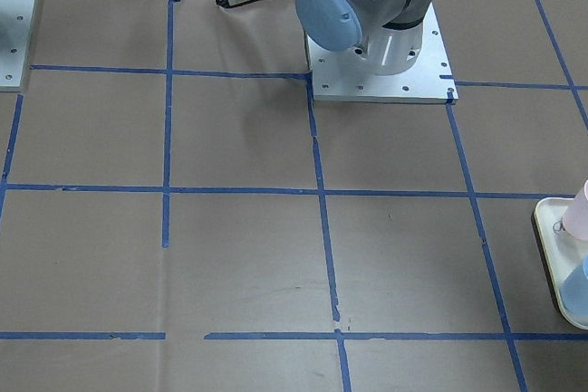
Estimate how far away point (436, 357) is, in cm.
85.6
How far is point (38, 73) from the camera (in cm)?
108.1
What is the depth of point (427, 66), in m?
1.107
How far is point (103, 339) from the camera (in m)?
0.845
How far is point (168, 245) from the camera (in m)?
0.920
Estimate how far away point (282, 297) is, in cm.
88.5
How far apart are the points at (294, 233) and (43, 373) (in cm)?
40.8
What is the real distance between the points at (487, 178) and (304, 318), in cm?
40.0
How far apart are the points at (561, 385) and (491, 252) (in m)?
0.208
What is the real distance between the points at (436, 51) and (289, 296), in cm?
56.5
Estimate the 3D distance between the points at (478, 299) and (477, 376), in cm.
11.6
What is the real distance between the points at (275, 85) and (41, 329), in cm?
56.5
